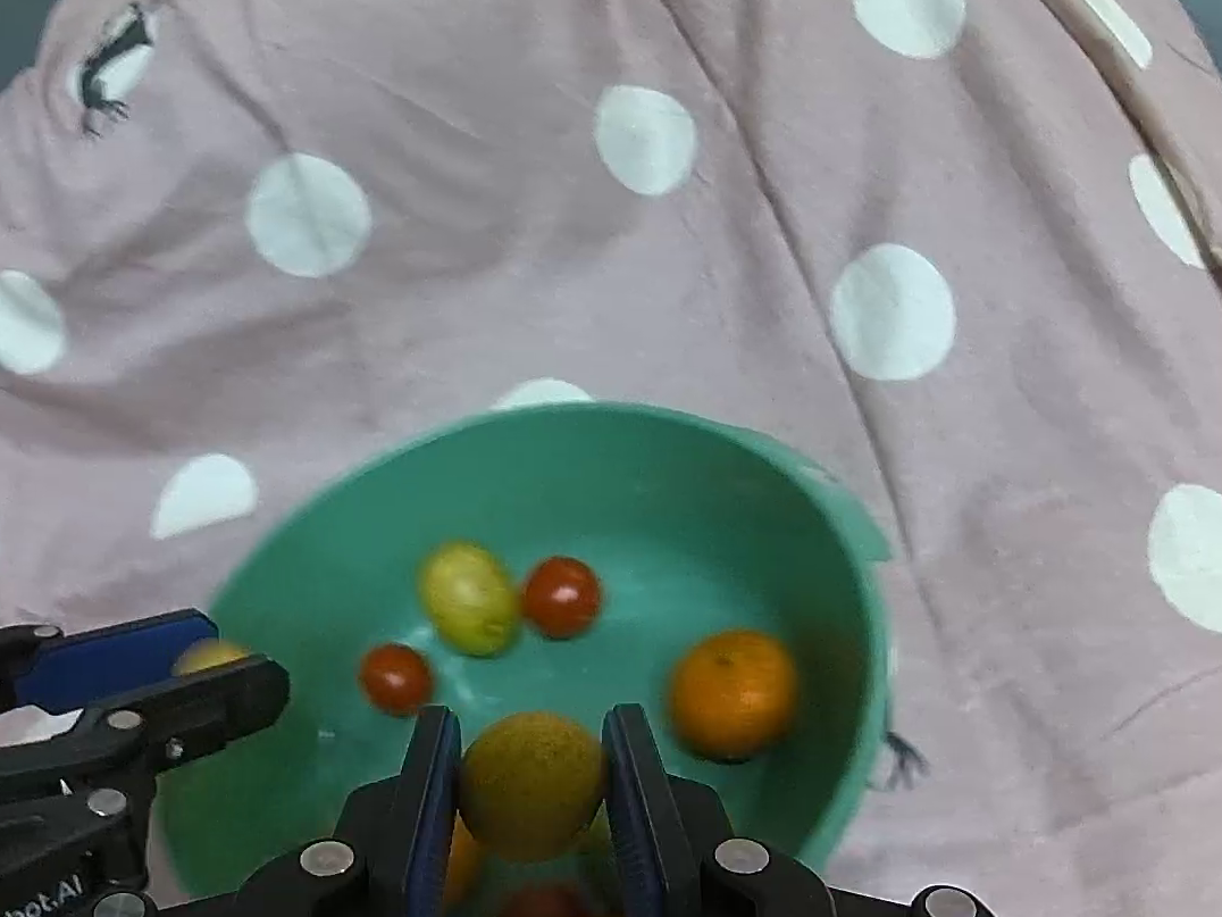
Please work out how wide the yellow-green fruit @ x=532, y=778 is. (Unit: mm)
roughly 23 mm

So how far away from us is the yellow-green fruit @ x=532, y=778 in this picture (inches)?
roughly 4.2 in

